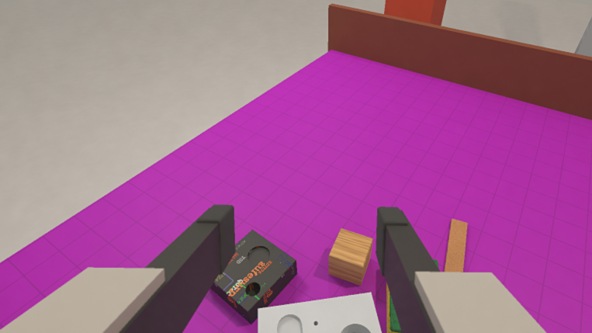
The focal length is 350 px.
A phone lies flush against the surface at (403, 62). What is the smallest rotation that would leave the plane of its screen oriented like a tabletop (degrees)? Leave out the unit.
90
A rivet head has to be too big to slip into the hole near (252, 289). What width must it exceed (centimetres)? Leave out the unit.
1.8
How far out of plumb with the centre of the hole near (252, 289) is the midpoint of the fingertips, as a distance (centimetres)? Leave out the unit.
14.5
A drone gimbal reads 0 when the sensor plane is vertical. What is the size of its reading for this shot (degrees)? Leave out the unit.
42
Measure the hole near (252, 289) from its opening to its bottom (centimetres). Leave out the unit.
1.5
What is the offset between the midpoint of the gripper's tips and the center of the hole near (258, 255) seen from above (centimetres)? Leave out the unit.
18.7
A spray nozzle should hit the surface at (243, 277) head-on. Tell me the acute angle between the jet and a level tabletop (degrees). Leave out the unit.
90
